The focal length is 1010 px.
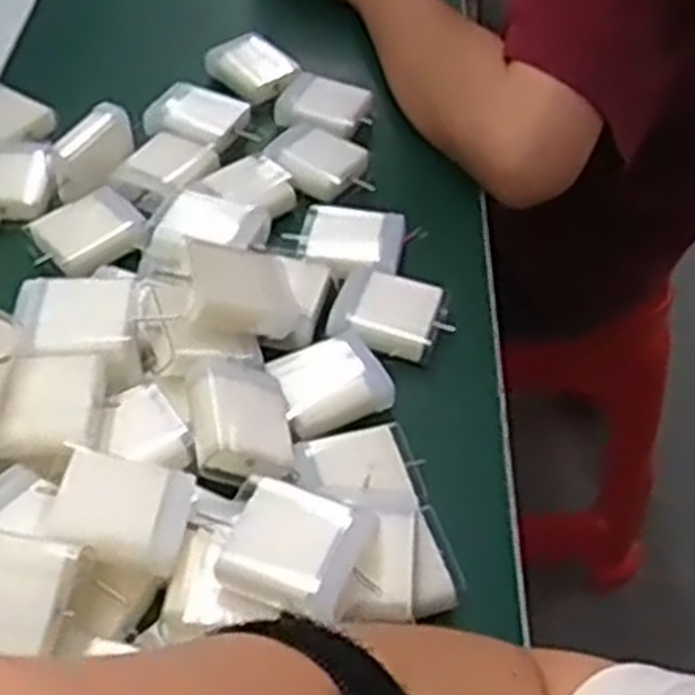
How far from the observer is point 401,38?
605 millimetres

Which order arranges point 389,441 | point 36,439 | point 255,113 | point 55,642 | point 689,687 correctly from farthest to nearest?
point 255,113 > point 389,441 > point 36,439 > point 55,642 > point 689,687

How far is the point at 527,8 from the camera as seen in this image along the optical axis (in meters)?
0.571

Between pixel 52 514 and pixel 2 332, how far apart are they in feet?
0.238

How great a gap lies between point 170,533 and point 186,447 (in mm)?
47

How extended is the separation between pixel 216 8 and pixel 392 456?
0.456 meters

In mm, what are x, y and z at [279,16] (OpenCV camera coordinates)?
(-48, -237, 714)

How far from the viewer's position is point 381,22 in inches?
24.71

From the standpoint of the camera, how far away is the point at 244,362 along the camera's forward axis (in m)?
0.447

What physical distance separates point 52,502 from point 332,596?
0.107m

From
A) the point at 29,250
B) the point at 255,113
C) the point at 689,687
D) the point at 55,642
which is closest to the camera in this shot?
the point at 689,687

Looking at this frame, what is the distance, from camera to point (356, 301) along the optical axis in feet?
1.604

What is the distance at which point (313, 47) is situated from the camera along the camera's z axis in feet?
2.250

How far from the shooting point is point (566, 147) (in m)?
0.532

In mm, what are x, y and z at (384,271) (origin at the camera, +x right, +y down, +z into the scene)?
(19, -39, 504)

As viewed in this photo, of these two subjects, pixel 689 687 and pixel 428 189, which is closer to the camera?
pixel 689 687

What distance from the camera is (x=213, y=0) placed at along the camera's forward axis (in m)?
0.762

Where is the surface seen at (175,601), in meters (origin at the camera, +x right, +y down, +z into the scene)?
(-0.060, 0.089, 0.362)

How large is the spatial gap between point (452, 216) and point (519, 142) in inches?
2.12

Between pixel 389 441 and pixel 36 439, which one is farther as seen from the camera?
pixel 389 441

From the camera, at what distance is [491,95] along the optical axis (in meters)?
0.539

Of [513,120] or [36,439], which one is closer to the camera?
[36,439]

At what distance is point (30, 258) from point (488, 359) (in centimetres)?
24.0
